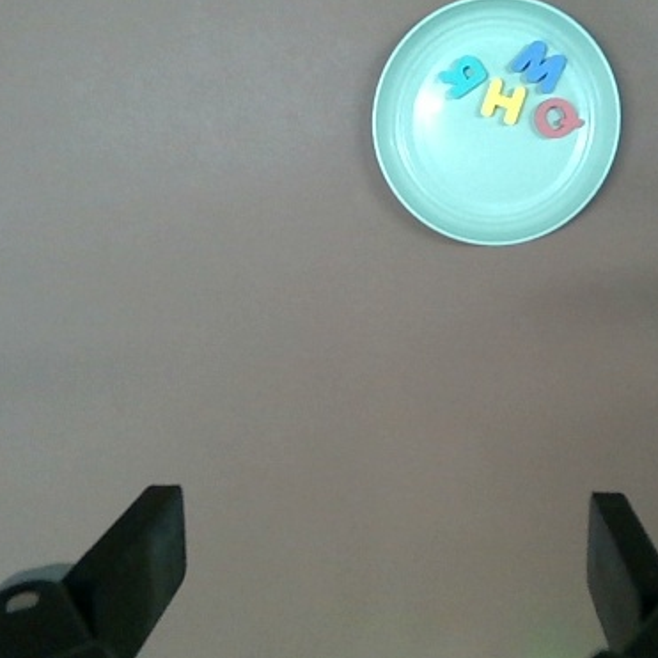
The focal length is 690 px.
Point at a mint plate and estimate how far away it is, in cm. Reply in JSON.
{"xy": [408, 171], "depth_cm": 58.1}
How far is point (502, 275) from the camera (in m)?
0.606
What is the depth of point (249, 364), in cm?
63.4
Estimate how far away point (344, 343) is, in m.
0.625
